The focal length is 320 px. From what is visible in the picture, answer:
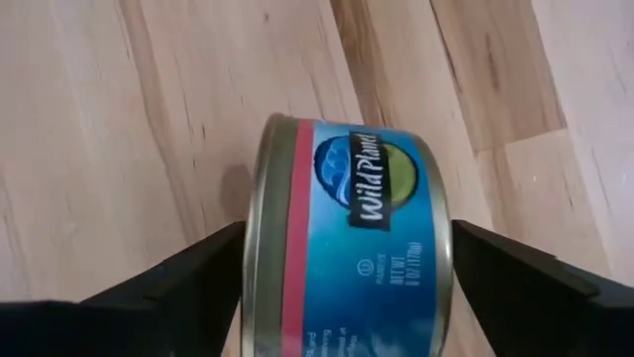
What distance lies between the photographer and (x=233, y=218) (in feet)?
0.490

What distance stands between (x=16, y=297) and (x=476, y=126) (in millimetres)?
232

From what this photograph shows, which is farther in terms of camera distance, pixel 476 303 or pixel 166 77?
pixel 166 77

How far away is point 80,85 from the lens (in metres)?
0.154

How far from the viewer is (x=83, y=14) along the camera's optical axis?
0.509ft

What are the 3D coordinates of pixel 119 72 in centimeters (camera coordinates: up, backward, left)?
(5.2, -15.4, 9.8)

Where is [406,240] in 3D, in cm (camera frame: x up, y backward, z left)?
(-1.4, -7.5, -2.0)

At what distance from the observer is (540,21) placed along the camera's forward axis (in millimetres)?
145

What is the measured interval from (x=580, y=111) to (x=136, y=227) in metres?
0.212

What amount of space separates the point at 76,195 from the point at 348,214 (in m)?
0.147

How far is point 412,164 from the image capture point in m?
0.084

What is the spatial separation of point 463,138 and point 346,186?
93 mm

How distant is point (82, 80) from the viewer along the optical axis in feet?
0.506

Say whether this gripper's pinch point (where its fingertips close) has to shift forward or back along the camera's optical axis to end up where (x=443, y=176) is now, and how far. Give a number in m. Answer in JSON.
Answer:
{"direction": "forward", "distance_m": 0.036}

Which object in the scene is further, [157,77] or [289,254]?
[157,77]

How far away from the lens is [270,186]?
7.5cm

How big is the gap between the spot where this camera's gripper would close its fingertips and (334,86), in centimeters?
7.3

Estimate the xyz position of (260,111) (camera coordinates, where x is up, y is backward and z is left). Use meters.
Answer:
(0.032, -0.150, 0.029)

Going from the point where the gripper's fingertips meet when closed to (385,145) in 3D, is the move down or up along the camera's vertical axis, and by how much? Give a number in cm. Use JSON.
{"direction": "up", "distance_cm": 2.8}

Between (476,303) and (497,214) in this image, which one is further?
(497,214)

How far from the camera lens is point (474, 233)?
0.301ft

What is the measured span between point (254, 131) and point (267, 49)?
39 mm

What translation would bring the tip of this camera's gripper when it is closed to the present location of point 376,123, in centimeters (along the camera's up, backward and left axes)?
(4.4, -3.8, -1.5)

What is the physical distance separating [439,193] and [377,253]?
0.023 m

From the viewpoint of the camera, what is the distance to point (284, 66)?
15.0 cm
